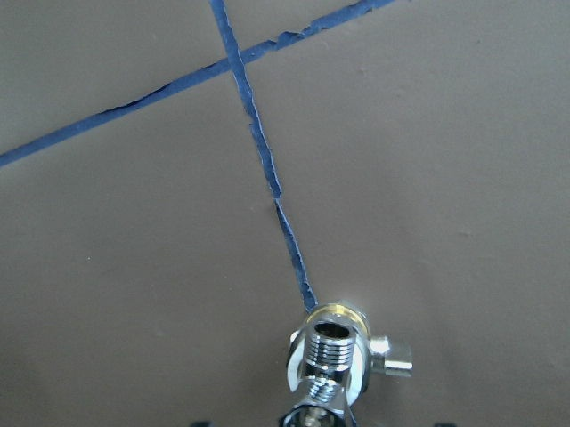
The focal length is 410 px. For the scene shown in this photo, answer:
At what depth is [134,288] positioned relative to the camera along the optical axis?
1.012 feet

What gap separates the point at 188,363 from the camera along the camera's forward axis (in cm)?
29.7

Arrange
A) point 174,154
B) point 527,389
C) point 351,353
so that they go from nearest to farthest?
point 351,353, point 527,389, point 174,154

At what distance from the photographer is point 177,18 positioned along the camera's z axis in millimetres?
310

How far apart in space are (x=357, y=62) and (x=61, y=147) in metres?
0.236

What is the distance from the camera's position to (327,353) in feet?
0.585

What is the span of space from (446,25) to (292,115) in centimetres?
11.6

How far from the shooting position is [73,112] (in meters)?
0.325

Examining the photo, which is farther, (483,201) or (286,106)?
(286,106)

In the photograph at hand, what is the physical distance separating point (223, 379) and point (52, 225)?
181mm

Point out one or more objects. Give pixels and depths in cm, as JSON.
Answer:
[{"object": "fitting", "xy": [330, 363], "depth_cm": 17.6}]

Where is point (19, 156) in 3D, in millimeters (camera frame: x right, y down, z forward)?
(-217, -46, 334)

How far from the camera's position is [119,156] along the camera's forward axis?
0.315 m

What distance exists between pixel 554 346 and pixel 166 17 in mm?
348

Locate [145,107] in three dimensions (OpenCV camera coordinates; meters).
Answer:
(-0.107, -0.080, 0.312)

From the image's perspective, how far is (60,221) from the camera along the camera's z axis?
32.4 cm

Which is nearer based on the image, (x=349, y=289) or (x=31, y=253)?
(x=349, y=289)

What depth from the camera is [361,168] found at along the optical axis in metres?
0.277
